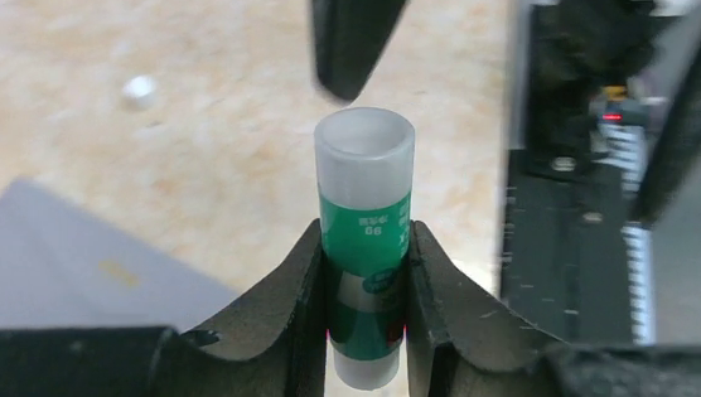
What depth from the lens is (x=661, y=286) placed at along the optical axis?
46.1 cm

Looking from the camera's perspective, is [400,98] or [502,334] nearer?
[502,334]

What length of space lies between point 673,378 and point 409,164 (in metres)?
0.079

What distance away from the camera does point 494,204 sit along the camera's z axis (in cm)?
47.2

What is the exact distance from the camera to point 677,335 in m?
0.446

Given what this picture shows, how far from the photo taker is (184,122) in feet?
1.514

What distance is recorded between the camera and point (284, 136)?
1.540 ft

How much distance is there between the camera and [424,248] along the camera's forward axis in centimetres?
12.4

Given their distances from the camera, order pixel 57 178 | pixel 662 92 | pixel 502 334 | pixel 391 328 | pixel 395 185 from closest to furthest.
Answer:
pixel 502 334
pixel 395 185
pixel 391 328
pixel 57 178
pixel 662 92

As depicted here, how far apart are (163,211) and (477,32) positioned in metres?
0.347

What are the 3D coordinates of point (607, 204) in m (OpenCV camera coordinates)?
(0.229, 0.005, 0.479)

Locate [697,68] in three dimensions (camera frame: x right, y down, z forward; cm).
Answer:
(4.7, -1.7, 7.0)

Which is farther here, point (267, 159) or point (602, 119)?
point (602, 119)

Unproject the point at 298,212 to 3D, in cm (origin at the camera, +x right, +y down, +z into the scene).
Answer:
(-4.2, 1.1, 44.6)

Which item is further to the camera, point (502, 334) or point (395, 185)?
point (395, 185)

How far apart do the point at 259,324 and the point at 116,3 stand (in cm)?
50.2

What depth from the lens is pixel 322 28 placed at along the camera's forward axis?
0.318 feet

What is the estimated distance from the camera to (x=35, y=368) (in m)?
0.034

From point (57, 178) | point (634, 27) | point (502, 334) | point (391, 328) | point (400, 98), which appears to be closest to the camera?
point (502, 334)

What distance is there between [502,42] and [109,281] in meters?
0.420

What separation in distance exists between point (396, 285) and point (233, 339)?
5.7 cm

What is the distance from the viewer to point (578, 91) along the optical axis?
1.587ft

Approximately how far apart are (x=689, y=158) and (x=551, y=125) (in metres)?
0.450
